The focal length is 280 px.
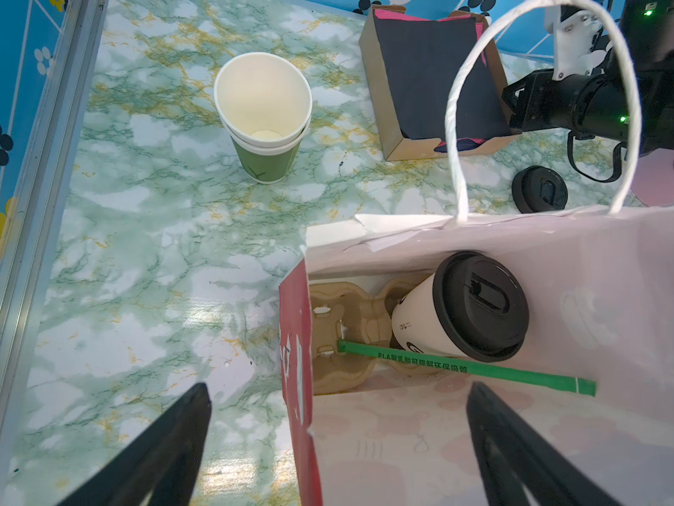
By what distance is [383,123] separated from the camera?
0.414 metres

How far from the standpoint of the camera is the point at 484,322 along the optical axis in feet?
0.750

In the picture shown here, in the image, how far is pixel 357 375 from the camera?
0.321 m

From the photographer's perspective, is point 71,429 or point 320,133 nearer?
point 71,429

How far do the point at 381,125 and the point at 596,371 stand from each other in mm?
353

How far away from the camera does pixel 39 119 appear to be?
0.329 meters

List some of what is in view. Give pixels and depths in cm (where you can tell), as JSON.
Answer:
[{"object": "green-wrapped straw", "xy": [466, 368]}, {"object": "cardboard box", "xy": [392, 131], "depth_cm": 39.2}, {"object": "white paper cup", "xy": [419, 327], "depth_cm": 27.5}]

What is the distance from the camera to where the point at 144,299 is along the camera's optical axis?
1.034 ft

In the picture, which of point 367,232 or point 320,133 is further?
point 320,133

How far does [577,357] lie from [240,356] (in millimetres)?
314

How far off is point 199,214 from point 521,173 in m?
0.504

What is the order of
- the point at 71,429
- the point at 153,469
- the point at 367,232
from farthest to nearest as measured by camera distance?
the point at 71,429 > the point at 367,232 > the point at 153,469

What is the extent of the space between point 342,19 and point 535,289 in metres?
0.476

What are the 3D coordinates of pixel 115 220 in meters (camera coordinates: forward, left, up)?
(0.321, 0.257, 0.035)

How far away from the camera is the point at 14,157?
0.308 m

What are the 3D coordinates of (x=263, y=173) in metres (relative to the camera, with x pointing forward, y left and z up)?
(0.332, 0.087, 0.089)

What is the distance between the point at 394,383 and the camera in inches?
12.94

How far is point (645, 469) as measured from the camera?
6.10 inches
